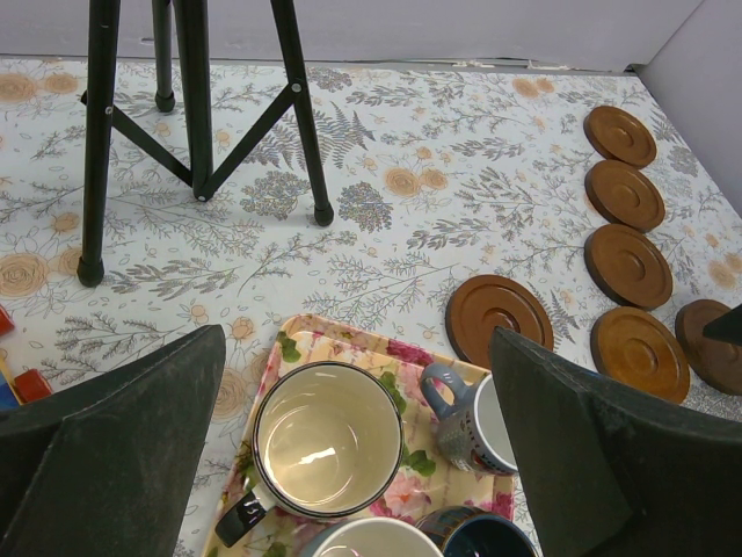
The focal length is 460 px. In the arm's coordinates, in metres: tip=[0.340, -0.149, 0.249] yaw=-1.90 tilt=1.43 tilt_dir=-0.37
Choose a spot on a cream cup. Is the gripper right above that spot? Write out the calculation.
Cream cup: pixel (328, 422)
Spot straight below the gripper: (277, 456)
Gap right in the picture: about 0.036 m
Gap up in the picture: about 0.026 m
Picture right, in the arm's axes = (cos(yaw), sin(yaw)) = (cos(-1.90), sin(-1.90)) = (-0.323, -0.946)
Picture up, in the arm's axes = (-sin(yaw), cos(yaw)) = (0.946, -0.323)
Move = gap right * picture right + gap up * picture up = 0.036 * (-0.323, -0.946) + 0.026 * (0.946, -0.323) = (0.013, -0.042) m
New position = tip + move = (0.340, -0.149) + (0.013, -0.042) = (0.353, -0.191) m
Distance to move = sqrt(0.013^2 + (-0.042)^2) = 0.044 m
Lined up (within 0.02 m)? 0.044 >= 0.02, so no
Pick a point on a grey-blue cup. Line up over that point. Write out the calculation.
Grey-blue cup: pixel (472, 440)
Spot straight below the gripper: (277, 456)
Gap right in the picture: about 0.119 m
Gap up in the picture: about 0.005 m
Picture right, in the arm's axes = (cos(yaw), sin(yaw)) = (cos(-1.90), sin(-1.90)) = (-0.323, -0.946)
Picture up, in the arm's axes = (-sin(yaw), cos(yaw)) = (0.946, -0.323)
Move = gap right * picture right + gap up * picture up = 0.119 * (-0.323, -0.946) + 0.005 * (0.946, -0.323) = (-0.034, -0.114) m
New position = tip + move = (0.340, -0.149) + (-0.034, -0.114) = (0.306, -0.263) m
Distance to move = sqrt((-0.034)^2 + (-0.114)^2) = 0.119 m
Lined up before moving (within 0.02 m)? 0.119 >= 0.02, so no
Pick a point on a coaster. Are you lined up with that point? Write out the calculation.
Coaster: pixel (634, 348)
Spot straight below the gripper: (277, 456)
Gap right in the picture: about 0.355 m
Gap up in the picture: about 0.123 m
Picture right, in the arm's axes = (cos(yaw), sin(yaw)) = (cos(-1.90), sin(-1.90)) = (-0.323, -0.946)
Picture up, in the arm's axes = (-sin(yaw), cos(yaw)) = (0.946, -0.323)
Move = gap right * picture right + gap up * picture up = 0.355 * (-0.323, -0.946) + 0.123 * (0.946, -0.323) = (0.002, -0.376) m
New position = tip + move = (0.340, -0.149) + (0.002, -0.376) = (0.342, -0.525) m
Distance to move = sqrt(0.002^2 + (-0.376)^2) = 0.376 m
Lined up (within 0.02 m)? 0.376 >= 0.02, so no
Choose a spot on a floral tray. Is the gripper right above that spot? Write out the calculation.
Floral tray: pixel (429, 484)
Spot straight below the gripper: (277, 456)
Gap right in the picture: about 0.120 m
Gap up in the picture: about -0.013 m
Picture right, in the arm's axes = (cos(yaw), sin(yaw)) = (cos(-1.90), sin(-1.90)) = (-0.323, -0.946)
Picture up, in the arm's axes = (-sin(yaw), cos(yaw)) = (0.946, -0.323)
Move = gap right * picture right + gap up * picture up = 0.120 * (-0.323, -0.946) + (-0.013) * (0.946, -0.323) = (-0.051, -0.109) m
New position = tip + move = (0.340, -0.149) + (-0.051, -0.109) = (0.289, -0.258) m
Distance to move = sqrt((-0.051)^2 + (-0.109)^2) = 0.120 m
Lined up (within 0.02 m)? 0.120 >= 0.02, so no
